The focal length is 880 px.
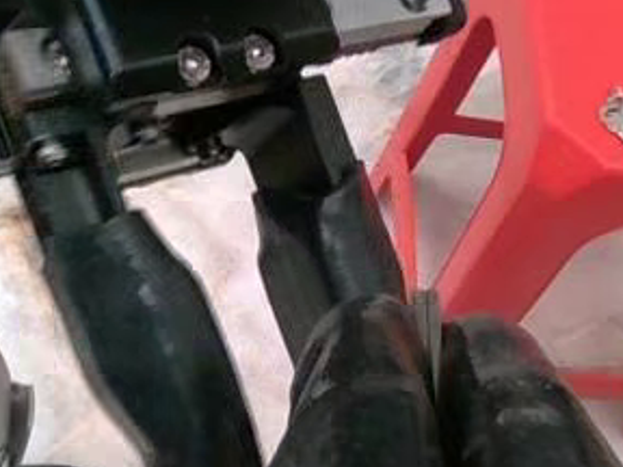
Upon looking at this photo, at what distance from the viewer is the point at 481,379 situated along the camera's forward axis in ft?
0.243

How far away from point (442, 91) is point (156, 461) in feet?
2.284

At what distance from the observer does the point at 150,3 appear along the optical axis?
0.130 metres

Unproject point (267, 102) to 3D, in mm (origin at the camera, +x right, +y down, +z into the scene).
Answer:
(-7, -22, 155)

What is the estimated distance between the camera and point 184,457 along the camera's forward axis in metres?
0.130

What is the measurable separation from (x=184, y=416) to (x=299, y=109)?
0.057 metres

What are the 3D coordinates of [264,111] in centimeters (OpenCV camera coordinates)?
(-0.8, -2.1, 15.7)

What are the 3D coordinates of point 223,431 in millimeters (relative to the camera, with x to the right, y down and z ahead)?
(-13, 30, 132)

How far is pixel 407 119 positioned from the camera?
2.793 ft

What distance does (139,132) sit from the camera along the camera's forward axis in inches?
5.76

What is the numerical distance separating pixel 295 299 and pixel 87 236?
46 mm

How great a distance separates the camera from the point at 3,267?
89.4 centimetres

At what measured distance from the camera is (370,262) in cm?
16.0

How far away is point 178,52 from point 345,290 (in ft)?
0.169

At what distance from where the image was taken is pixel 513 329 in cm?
8.7

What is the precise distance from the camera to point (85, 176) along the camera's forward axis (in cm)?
13.5

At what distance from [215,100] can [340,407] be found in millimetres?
83
